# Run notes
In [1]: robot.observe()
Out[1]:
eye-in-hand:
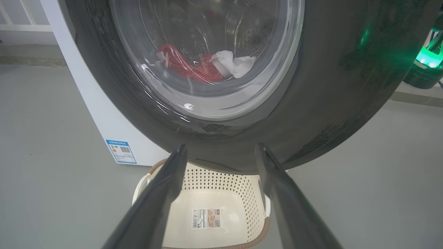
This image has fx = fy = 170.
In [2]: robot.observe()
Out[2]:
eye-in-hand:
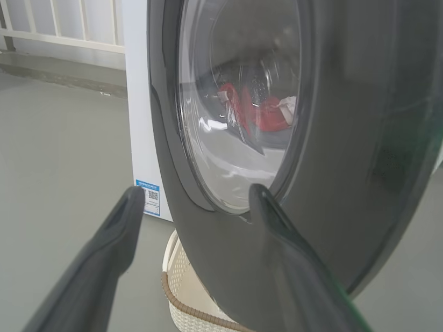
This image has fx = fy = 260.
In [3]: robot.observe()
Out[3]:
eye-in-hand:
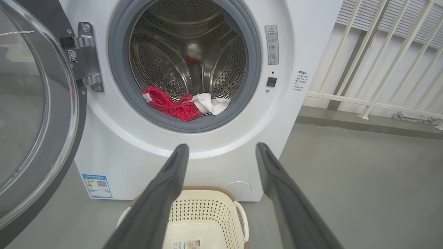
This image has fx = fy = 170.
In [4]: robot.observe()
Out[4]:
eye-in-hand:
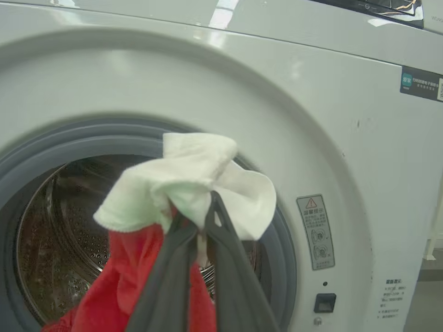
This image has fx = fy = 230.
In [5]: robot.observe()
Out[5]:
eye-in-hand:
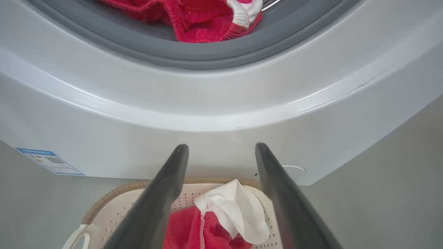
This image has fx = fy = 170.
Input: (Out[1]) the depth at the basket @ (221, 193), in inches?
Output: 21.6 in
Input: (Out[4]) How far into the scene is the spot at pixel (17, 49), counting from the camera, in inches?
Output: 6.2 in
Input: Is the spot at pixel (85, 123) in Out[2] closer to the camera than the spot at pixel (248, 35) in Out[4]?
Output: no
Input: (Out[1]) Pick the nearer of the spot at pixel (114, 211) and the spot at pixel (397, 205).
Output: the spot at pixel (114, 211)
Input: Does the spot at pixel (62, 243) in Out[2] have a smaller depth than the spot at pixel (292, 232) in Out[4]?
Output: no
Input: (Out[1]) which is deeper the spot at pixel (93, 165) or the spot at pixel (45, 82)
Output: the spot at pixel (45, 82)
